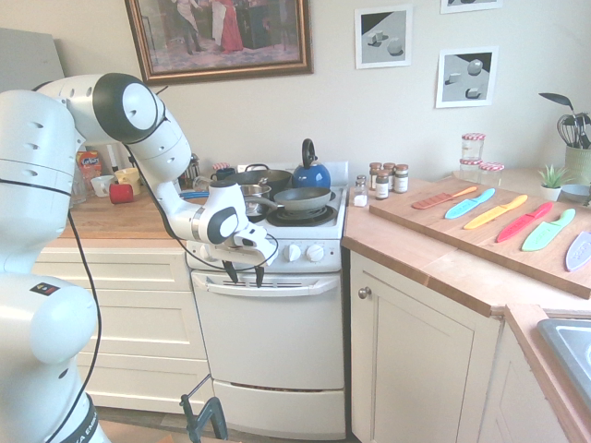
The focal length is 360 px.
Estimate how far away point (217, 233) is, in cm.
86.9
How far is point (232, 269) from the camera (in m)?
1.103
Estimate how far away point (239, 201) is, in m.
0.949
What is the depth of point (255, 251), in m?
1.008
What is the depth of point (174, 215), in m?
0.897
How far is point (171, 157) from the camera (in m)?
0.703
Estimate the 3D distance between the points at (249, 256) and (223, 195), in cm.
20.8
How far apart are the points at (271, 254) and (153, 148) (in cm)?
46.6
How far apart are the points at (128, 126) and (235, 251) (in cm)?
56.0
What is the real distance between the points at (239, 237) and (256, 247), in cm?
5.3
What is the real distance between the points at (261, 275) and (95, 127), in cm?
65.2
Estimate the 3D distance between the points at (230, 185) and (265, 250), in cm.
20.4
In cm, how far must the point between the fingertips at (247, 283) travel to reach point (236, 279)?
4.0
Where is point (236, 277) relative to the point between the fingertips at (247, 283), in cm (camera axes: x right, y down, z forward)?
-3.6, -1.8, 1.1
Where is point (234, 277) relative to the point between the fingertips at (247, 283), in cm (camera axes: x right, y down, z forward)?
-4.2, -2.1, -0.4
